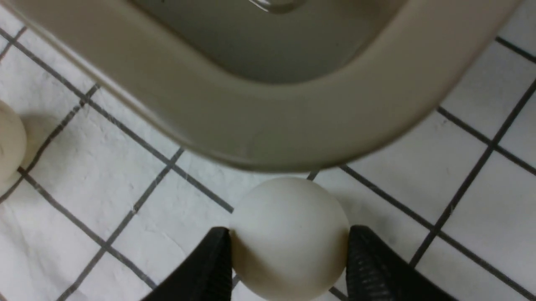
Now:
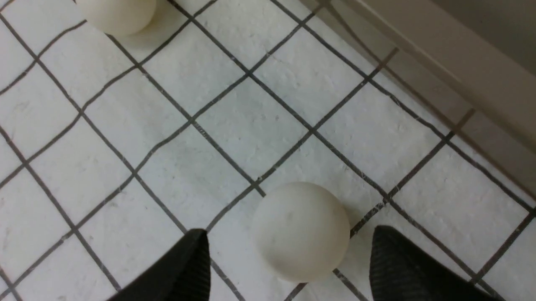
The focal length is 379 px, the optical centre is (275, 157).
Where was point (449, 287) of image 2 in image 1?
on the gripper
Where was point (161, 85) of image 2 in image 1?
out of view
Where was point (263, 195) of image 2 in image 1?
out of view
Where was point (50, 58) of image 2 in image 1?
out of view
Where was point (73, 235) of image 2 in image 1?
out of view
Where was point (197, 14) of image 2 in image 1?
out of view
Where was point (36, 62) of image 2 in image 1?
out of view
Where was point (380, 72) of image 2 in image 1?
out of view
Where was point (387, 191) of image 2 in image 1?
[86, 92]
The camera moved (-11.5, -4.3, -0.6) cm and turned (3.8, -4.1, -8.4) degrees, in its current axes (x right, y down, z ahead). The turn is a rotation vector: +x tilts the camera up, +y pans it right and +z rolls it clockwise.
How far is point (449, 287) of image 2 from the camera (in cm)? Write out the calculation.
Same point in image 1: it moves with the camera, so can't triangulate
Estimated depth: about 8.1 cm
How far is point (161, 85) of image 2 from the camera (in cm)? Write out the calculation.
Same point in image 1: out of view, so can't triangulate
Estimated depth: about 20.3 cm
